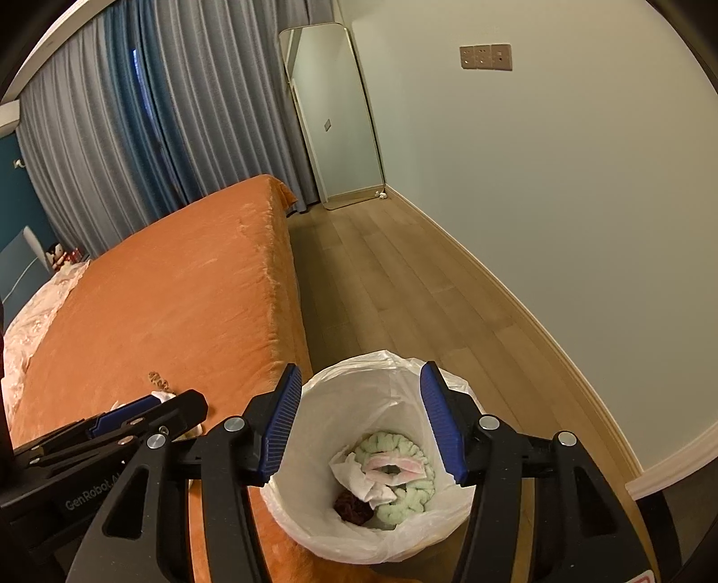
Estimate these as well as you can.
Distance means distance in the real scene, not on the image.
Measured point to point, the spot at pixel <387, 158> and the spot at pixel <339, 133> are 38.7cm apart.
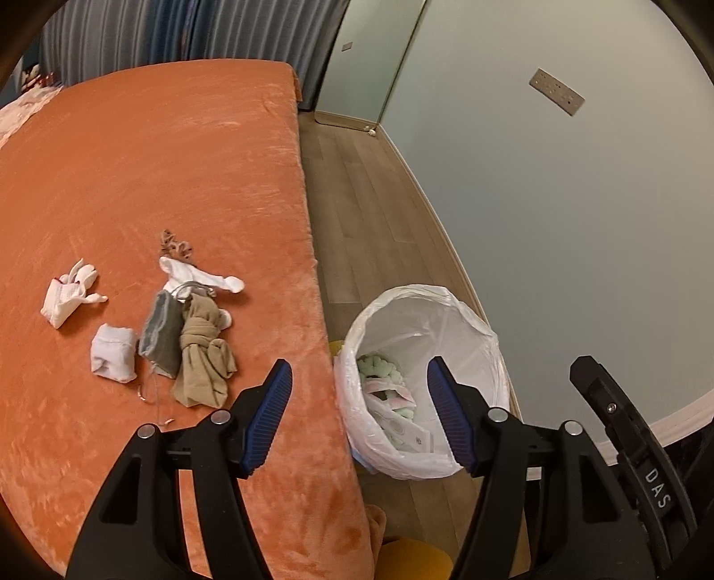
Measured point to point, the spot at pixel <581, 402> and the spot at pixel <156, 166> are 129.4cm apart.
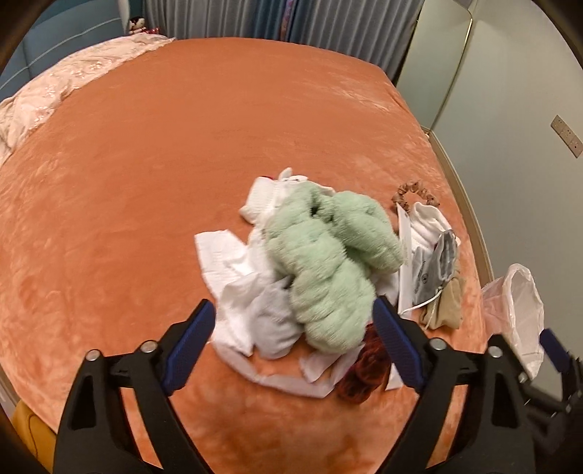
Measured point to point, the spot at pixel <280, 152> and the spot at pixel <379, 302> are 30.0cm apart.
